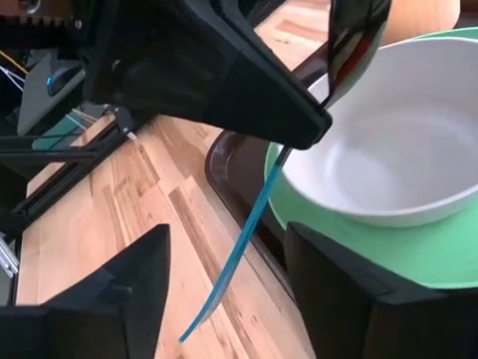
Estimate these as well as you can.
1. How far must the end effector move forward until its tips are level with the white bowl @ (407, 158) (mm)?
175mm
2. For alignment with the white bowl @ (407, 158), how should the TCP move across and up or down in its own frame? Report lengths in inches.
right 7.0in; down 1.0in
